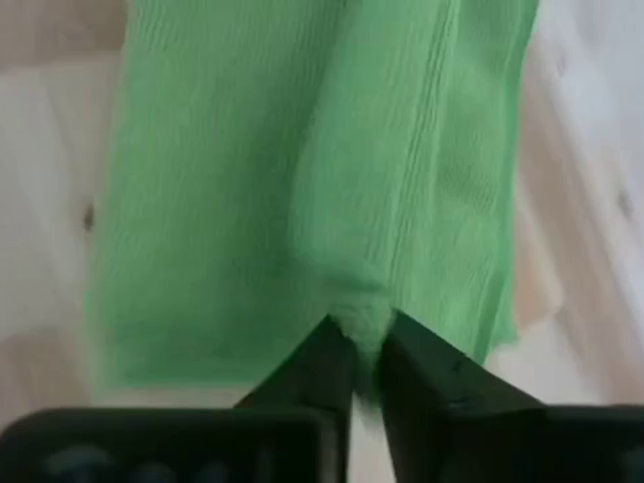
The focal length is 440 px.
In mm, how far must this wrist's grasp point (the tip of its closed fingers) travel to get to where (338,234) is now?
24

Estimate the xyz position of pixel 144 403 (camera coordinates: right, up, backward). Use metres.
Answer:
(-0.054, -0.049, -0.130)

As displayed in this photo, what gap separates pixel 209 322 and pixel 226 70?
8.2 centimetres

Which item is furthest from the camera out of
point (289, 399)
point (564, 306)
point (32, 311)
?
point (564, 306)

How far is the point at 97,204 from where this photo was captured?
0.132 meters

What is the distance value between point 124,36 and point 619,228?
22.6 centimetres

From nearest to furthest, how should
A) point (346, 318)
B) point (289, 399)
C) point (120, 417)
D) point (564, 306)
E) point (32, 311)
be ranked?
point (120, 417) → point (289, 399) → point (346, 318) → point (32, 311) → point (564, 306)

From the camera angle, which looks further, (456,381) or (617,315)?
(617,315)

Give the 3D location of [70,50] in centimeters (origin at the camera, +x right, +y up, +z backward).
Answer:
(-7.8, 5.9, -13.3)

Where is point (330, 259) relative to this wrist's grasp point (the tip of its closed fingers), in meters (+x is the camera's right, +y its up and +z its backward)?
(-0.007, 0.014, -0.008)

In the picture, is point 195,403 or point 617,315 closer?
point 195,403

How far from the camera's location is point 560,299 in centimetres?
19.1

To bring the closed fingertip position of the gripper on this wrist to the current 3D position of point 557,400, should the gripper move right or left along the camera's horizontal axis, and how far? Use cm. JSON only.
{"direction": "right", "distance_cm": 9.1}

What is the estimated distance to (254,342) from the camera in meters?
0.139

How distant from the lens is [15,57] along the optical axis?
5.03 inches

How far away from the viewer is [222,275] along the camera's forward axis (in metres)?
0.138

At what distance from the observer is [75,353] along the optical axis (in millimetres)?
126

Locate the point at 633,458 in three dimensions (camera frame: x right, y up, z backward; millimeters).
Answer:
(26, -18, -36)

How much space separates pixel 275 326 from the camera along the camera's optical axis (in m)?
0.139

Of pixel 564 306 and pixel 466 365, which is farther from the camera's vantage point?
pixel 564 306

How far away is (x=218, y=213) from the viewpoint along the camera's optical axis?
0.457 ft

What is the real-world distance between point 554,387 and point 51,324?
0.192m

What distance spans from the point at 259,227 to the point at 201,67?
5.6cm

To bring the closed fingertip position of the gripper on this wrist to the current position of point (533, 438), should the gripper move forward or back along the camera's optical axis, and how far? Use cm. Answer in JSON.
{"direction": "back", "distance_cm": 7.2}

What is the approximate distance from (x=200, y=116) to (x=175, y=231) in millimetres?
38

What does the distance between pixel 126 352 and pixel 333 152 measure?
86 millimetres

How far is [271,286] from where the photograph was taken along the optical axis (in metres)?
0.140
